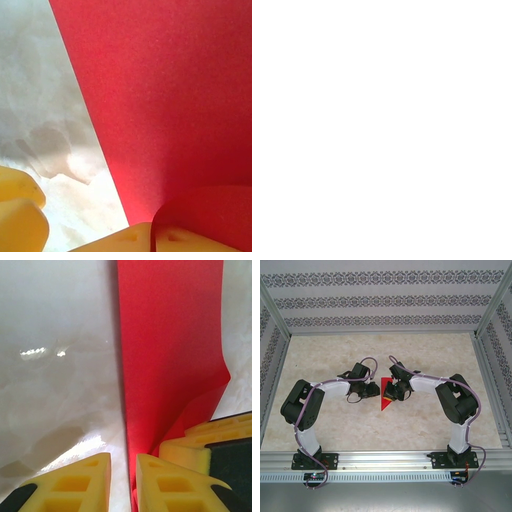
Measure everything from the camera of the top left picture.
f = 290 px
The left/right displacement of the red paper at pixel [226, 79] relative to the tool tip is 1.5 cm to the right.
